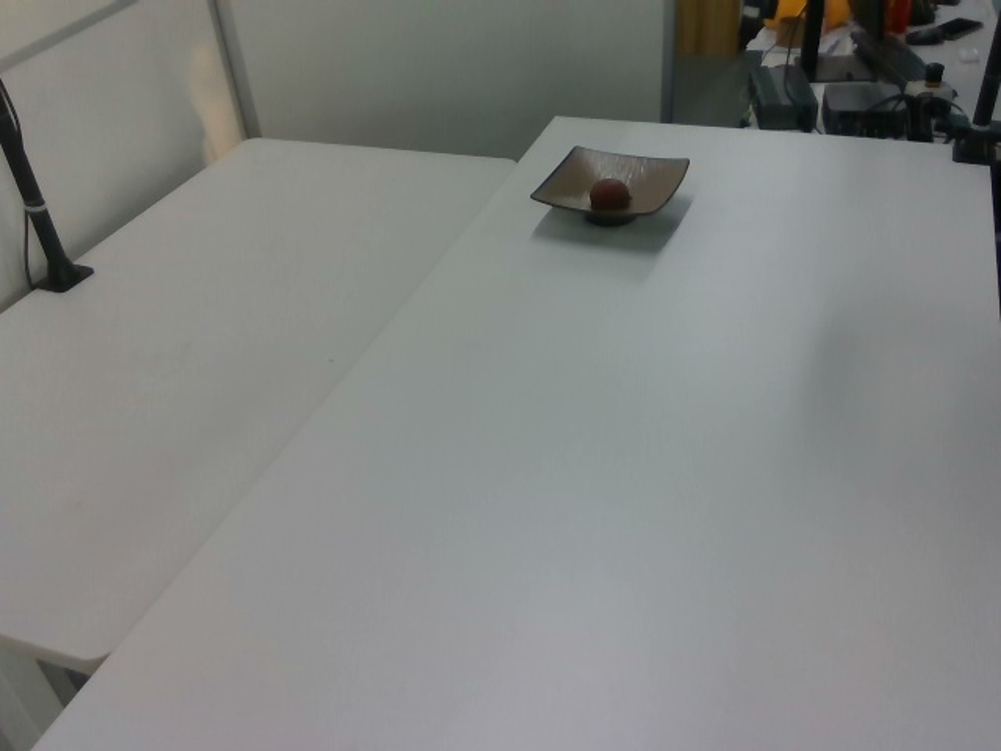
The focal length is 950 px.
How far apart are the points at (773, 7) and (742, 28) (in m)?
0.100
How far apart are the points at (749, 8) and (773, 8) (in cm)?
10.3
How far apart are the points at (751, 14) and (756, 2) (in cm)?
2.8
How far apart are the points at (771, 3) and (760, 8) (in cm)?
9.5
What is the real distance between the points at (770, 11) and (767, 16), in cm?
0.6
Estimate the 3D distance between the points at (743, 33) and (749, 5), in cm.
3.2
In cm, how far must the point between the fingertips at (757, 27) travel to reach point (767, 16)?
4.4
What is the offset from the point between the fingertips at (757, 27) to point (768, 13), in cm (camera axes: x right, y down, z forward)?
2.1, -2.7, 2.8
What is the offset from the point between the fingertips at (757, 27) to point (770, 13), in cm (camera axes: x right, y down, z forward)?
2.2, -2.7, 2.7
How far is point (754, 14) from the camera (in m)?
1.061
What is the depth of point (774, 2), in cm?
113.9
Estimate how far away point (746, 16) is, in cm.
106.6
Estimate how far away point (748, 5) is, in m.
1.058
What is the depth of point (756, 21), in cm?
106.4
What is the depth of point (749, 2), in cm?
104.3
